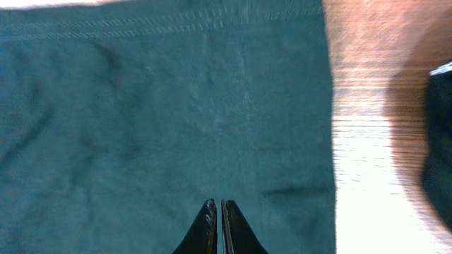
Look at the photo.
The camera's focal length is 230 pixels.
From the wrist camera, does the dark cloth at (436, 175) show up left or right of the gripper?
right

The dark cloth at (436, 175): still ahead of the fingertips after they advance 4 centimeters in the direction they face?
no

